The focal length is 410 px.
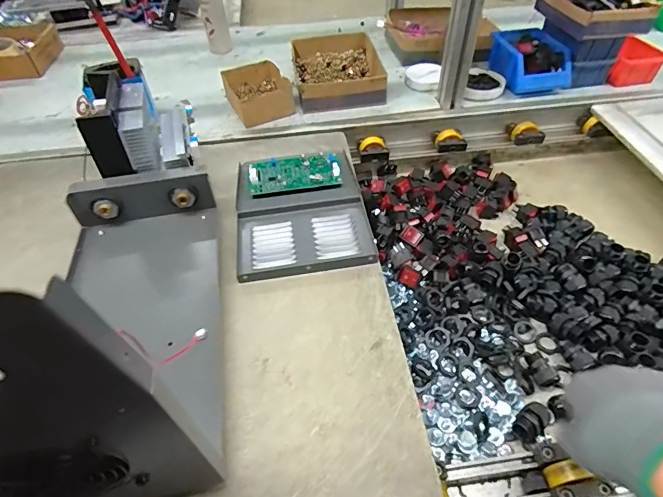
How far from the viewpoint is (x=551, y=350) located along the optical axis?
1.710 feet

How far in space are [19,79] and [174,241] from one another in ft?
2.26

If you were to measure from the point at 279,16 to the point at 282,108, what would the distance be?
2.716 ft

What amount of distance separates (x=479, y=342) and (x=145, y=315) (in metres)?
0.40

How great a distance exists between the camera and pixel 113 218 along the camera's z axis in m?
0.56

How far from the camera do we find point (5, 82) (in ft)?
2.89

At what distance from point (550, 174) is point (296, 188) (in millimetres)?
484

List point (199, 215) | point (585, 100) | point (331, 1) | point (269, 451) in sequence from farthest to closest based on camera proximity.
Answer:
point (331, 1), point (585, 100), point (199, 215), point (269, 451)

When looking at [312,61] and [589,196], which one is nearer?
[589,196]

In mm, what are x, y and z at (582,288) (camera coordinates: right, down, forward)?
(333, 53, 547)

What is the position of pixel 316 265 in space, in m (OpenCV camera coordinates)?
(-0.019, 0.022, 0.524)

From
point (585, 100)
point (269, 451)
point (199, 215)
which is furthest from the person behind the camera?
point (585, 100)

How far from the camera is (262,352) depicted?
45.2 centimetres

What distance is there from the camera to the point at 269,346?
1.501 feet

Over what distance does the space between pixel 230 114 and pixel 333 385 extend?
569 mm

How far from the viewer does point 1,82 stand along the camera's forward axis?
2.849 feet

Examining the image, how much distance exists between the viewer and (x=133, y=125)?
0.51m

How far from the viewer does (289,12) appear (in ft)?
4.61

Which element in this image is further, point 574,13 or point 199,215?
point 574,13

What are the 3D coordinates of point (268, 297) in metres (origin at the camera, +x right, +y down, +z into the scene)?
(-0.077, 0.060, 0.504)

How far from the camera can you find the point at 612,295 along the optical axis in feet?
1.80

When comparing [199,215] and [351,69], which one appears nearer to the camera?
[199,215]

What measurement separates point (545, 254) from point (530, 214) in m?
0.09
